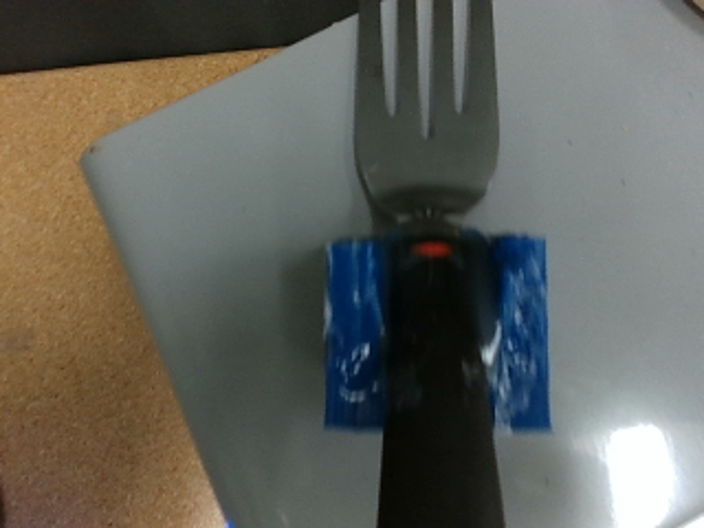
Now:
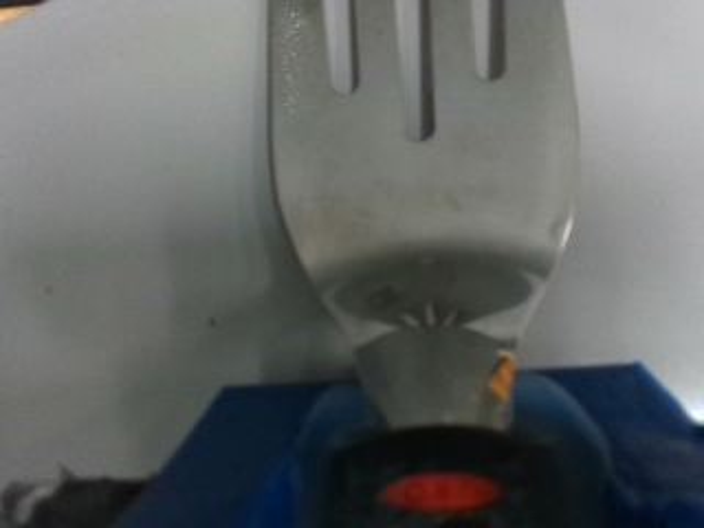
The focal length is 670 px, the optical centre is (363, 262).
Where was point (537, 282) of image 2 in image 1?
[478, 203]
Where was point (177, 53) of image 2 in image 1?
[308, 99]
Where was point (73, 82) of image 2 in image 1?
[257, 112]
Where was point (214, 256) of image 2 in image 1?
[326, 193]
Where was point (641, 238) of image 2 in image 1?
[528, 186]
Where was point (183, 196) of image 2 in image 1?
[311, 166]
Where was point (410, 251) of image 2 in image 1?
[420, 189]
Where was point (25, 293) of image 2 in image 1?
[236, 210]
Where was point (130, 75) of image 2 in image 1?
[285, 109]
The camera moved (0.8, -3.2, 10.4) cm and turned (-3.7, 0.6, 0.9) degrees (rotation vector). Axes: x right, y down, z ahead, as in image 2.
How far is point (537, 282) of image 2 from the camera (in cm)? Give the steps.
Match in image 1: (478, 203)
Lens distortion: small
With the camera's turn undone = (478, 203) rotated by (3.7, -0.6, -0.9) degrees = (470, 157)
Parallax in y = 157 - 282 = -125 px
Pixels from centre = 157 - 262 = -105 px
Depth = (focal length * move down - pixels from centre * move ahead) / parallax = (670 * (-3.2) - (-105) * 10.4) / (-125) = (-2144 - (-1092)) / (-125) = -1052 / (-125) = 8.4 cm
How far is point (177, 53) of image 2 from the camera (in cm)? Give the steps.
Match in image 1: (308, 99)
Lens distortion: small
With the camera's turn undone = (308, 99) rotated by (3.7, -0.6, -0.9) degrees = (297, 53)
Parallax in x = 297 - 177 = 120 px
Pixels from centre = 297 - 363 = -66 px
Depth = (focal length * move right - pixels from centre * move ahead) / parallax = (670 * 0.8 - (-66) * 10.4) / 120 = (536 - (-686.4)) / 120 = 1222.4 / 120 = 10.2 cm
